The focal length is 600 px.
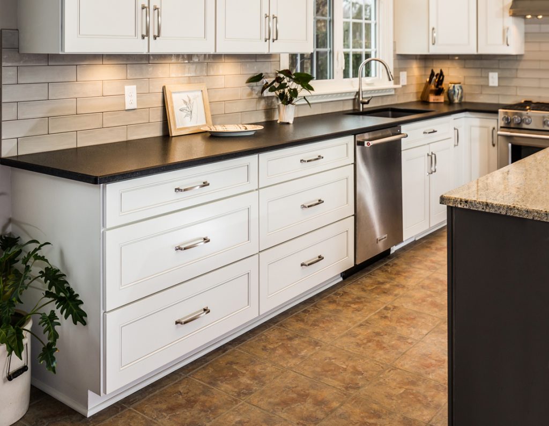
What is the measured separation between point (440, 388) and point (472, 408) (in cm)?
68

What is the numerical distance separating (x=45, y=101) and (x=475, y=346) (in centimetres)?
200

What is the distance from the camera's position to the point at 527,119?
456 centimetres

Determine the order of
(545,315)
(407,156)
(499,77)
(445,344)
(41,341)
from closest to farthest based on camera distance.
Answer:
(545,315) < (41,341) < (445,344) < (407,156) < (499,77)

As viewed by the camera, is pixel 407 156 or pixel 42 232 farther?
pixel 407 156

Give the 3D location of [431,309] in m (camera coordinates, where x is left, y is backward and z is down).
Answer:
(-0.87, -3.33, 0.53)

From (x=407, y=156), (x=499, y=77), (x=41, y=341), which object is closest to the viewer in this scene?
(x=41, y=341)

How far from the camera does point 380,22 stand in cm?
495

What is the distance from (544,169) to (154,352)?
168cm

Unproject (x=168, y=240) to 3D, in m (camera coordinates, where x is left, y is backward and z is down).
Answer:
(0.43, -2.43, 0.11)

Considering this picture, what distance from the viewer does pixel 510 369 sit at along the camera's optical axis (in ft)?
5.80

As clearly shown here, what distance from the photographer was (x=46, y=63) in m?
2.59

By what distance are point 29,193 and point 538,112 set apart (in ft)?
12.0

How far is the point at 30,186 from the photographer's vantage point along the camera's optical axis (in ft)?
8.00

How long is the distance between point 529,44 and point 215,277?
373 centimetres

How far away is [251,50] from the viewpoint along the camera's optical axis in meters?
3.20

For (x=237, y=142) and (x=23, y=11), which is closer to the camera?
(x=23, y=11)

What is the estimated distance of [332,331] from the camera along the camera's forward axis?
3.07 m

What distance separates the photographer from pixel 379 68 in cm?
501

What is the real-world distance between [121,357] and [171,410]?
11.5 inches

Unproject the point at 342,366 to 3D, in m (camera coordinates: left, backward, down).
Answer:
(-0.31, -2.72, 0.69)

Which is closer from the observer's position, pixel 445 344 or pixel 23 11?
pixel 23 11

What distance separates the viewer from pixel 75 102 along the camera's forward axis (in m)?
2.74
